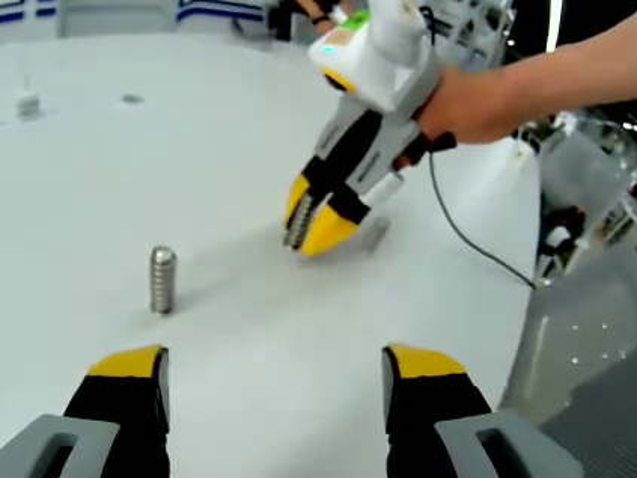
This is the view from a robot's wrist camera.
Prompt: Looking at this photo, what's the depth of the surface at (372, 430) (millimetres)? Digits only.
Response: 185

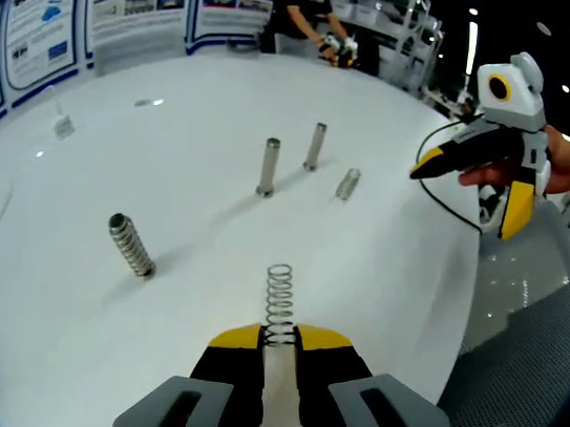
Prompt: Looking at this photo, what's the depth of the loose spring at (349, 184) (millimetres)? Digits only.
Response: 240

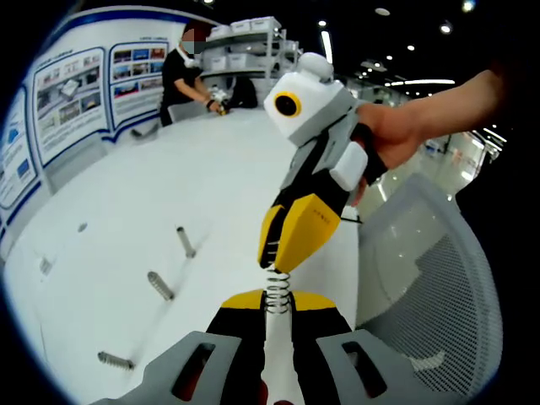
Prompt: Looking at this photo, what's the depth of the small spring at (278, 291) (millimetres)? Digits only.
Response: 113

